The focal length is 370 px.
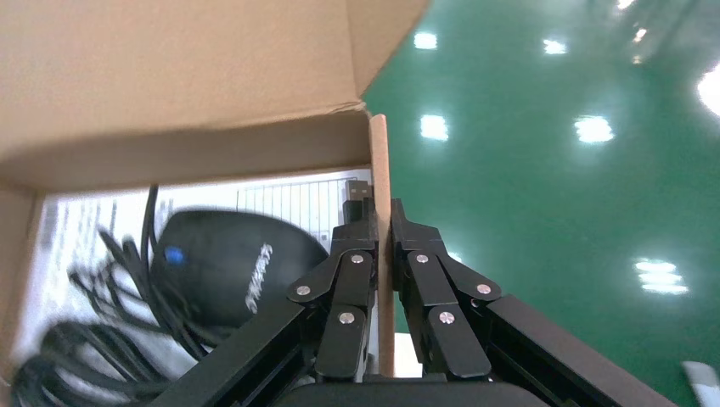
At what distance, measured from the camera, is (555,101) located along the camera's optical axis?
1.432m

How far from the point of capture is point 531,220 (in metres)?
1.178

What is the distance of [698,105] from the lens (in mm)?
1406

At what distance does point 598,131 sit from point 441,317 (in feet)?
5.093

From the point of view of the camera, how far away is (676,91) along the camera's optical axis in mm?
1446

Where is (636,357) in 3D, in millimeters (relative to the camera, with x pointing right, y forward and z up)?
(724, 968, -396)

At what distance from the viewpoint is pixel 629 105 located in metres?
1.414

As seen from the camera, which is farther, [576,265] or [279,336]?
[576,265]

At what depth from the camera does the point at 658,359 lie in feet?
3.164

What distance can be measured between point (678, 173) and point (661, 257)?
0.357 m

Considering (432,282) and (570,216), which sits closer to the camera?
(432,282)

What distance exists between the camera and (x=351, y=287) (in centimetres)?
10.1

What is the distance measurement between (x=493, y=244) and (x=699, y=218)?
2.212 feet

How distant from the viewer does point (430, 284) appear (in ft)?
0.329

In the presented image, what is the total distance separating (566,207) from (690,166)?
0.498m

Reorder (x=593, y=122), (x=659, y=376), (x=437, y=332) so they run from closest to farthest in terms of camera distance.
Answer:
(x=437, y=332)
(x=659, y=376)
(x=593, y=122)

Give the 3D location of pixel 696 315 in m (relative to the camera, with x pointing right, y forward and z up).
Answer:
(0.926, 1.017, -0.298)

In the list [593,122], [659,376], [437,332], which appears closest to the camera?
[437,332]

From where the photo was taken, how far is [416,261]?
0.111m

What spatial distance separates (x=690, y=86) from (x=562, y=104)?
540 mm

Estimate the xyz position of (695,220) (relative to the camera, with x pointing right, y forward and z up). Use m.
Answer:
(1.059, 1.164, -0.042)

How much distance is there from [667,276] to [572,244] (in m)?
0.270

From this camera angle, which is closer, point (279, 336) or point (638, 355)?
point (279, 336)
